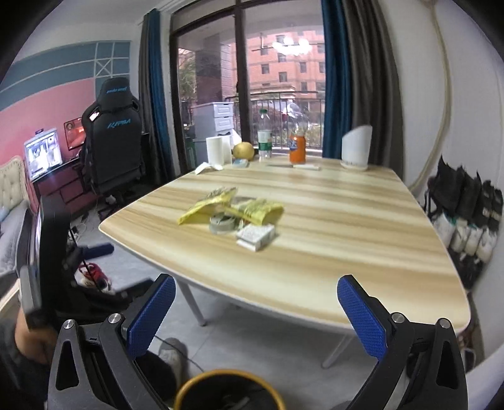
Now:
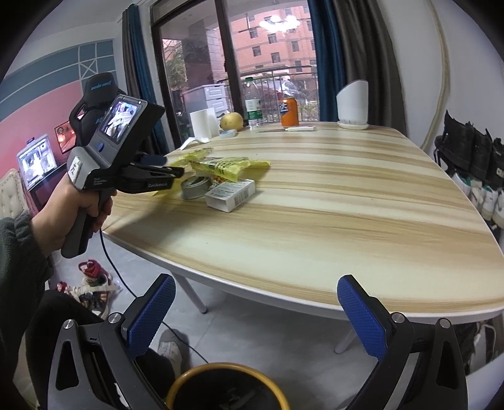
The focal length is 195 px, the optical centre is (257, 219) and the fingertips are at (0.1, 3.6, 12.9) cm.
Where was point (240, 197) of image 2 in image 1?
[264, 240]
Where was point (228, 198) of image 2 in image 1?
[255, 241]
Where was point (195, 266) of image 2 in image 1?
[226, 289]
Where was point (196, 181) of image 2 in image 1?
[224, 218]
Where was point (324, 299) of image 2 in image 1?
[323, 317]
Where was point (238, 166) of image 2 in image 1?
[263, 212]
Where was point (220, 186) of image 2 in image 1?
[247, 228]
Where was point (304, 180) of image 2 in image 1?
[312, 227]
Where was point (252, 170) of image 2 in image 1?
[270, 213]
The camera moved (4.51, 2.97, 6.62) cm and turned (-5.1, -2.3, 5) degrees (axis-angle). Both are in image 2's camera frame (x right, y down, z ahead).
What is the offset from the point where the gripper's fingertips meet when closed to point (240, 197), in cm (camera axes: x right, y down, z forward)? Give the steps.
Match in image 1: (264, 240)
Lens distortion: small
Corrected for the turn = (264, 240) rotated by (5.1, 2.3, -5) degrees = (273, 222)
Parallax in x = 273 − 240 = 33 px
Pixels from centre = 273 − 257 = 16 px
Depth = (focal length × move right − pixels from centre × move ahead) ÷ parallax = (195 × 4.51 − 16 × 6.62) ÷ 33 = (879.45 − 105.92) ÷ 33 = 773.53 ÷ 33 = 23.4 cm
Right of the camera = (x − centre x) × depth ÷ focal length = (240 − 257) × 23.4 ÷ 195 = -2.0 cm
Down from the camera = (y − centre y) × depth ÷ focal length = (197 − 219) × 23.4 ÷ 195 = -2.6 cm
From the fingertips = (right, down, depth) − fingertips = (-2.0, -2.6, 23.4) − (0.1, 3.6, 12.9) = (-2.1, -6.2, 10.5) cm
Would the fingertips close on that exact spot? no
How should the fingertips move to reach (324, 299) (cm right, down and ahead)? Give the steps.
Match in image 1: (323, 317)
Lens distortion: too large to triangulate
Depth ≈ 11.8 cm
Right of the camera ≈ 4.5 cm
Down from the camera ≈ 5.4 cm
From the fingertips = (right, down, depth) − fingertips = (4.5, 5.4, 11.8) − (0.1, 3.6, 12.9) = (4.4, 1.8, -1.1) cm
Would the fingertips close on that exact spot? maybe
